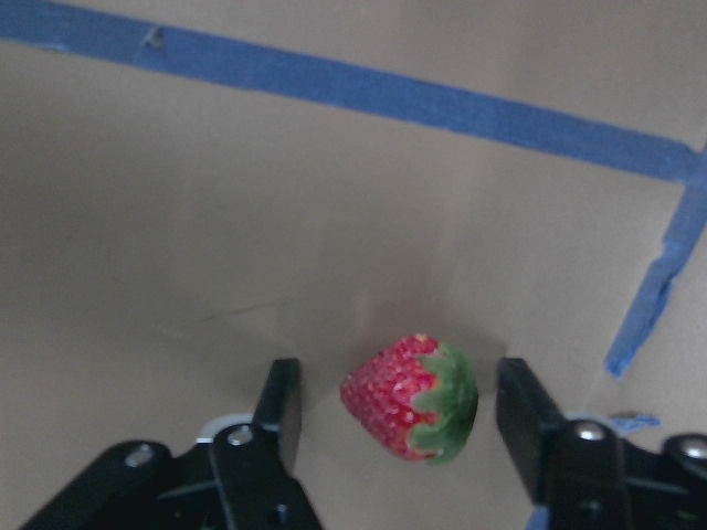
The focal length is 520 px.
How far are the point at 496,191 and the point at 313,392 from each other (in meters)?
0.076

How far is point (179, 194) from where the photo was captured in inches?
4.96

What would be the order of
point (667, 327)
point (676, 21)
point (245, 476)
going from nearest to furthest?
point (245, 476), point (676, 21), point (667, 327)

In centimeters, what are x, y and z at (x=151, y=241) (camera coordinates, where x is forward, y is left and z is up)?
(13.0, 5.3, 0.5)

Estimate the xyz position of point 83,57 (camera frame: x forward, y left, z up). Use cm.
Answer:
(11.3, 6.1, 4.5)

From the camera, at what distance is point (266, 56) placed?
4.52 inches

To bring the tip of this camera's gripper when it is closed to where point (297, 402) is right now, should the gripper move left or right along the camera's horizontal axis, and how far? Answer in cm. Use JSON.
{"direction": "left", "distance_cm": 2.9}

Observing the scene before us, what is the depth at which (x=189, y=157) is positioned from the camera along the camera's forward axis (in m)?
0.123

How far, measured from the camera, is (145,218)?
128 millimetres

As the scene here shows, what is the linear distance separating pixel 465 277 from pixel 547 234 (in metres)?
0.024

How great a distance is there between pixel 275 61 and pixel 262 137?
17 millimetres

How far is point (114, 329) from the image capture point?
13.9cm

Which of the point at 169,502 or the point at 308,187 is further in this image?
the point at 308,187

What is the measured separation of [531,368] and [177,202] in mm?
108

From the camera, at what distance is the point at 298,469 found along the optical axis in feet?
0.527

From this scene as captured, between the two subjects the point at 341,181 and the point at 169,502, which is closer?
the point at 169,502

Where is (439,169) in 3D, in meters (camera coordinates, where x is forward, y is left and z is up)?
(0.127, -0.019, 0.023)

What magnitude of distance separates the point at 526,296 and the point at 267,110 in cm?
8.3

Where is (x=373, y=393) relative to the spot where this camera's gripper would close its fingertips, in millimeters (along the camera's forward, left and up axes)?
(-32, 9, 7)

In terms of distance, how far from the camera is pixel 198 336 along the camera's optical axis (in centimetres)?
14.1

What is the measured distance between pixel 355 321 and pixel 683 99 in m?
0.098

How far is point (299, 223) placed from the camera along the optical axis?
13.0 cm

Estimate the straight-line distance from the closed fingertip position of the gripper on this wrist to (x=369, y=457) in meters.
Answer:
0.024

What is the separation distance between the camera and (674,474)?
9.8 centimetres

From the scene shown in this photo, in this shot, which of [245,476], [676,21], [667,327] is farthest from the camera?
[667,327]

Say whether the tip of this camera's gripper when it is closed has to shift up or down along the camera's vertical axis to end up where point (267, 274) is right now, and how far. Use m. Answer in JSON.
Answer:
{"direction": "up", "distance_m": 0.036}

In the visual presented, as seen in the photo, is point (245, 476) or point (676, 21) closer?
point (245, 476)
